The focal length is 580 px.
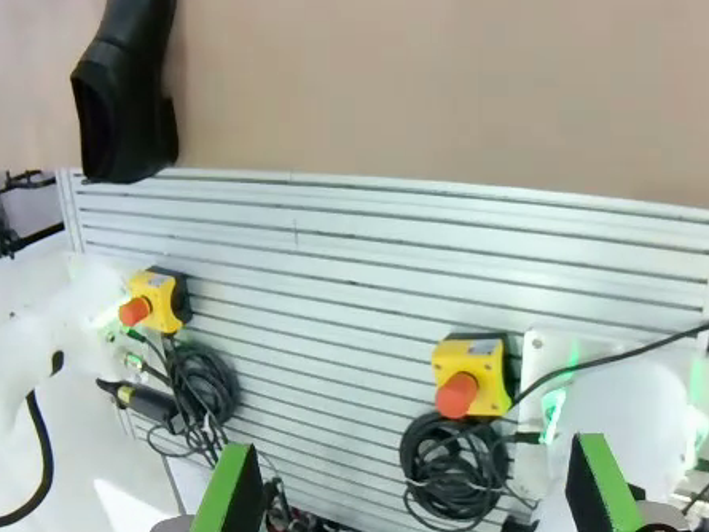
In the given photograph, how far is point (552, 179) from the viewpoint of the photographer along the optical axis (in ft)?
1.311

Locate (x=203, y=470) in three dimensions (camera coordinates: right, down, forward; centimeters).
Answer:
(-29.2, 38.3, 102.2)

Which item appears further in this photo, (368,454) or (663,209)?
(368,454)

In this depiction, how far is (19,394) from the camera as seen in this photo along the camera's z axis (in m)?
0.722

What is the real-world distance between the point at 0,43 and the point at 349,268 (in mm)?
601

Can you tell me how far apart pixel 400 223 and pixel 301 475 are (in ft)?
1.581

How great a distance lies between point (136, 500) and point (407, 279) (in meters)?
0.802

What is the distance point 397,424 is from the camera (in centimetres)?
74.8

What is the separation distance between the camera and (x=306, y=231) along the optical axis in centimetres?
70.4

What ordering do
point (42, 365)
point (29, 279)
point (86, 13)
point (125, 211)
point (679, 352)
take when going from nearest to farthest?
point (679, 352), point (86, 13), point (42, 365), point (125, 211), point (29, 279)

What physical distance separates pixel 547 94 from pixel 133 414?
98.7 centimetres

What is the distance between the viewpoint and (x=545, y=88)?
0.376 metres

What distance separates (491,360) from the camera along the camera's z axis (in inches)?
22.58

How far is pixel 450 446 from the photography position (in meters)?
0.689

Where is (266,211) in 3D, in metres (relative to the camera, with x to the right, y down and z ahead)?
(-0.111, -0.070, 0.723)

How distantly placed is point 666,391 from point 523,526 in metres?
0.292

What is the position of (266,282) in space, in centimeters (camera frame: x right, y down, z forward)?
(-11.8, 2.2, 77.0)

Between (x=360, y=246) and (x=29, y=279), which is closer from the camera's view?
(x=360, y=246)

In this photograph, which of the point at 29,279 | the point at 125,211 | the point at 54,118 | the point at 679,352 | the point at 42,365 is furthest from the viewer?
the point at 29,279

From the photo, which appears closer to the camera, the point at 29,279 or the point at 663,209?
the point at 663,209

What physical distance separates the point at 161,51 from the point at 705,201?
485 millimetres

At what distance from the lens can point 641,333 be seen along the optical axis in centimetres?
53.5

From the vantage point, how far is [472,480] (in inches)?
26.87
